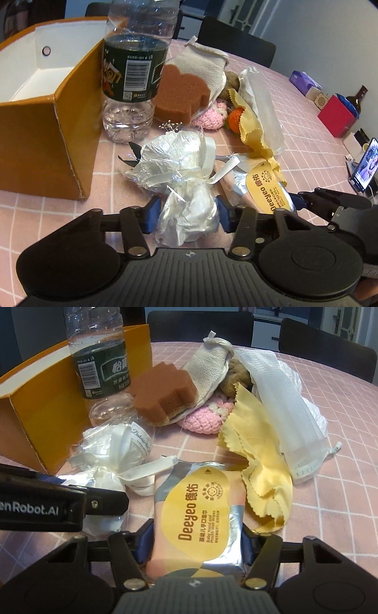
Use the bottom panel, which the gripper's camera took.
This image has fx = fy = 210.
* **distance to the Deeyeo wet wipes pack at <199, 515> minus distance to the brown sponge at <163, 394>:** -110 millimetres.
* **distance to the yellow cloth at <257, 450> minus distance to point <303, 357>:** -356 millimetres.
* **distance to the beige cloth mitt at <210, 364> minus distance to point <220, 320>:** -329 millimetres.
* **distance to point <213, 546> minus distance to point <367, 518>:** -32 millimetres.
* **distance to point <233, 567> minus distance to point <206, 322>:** -487 millimetres.
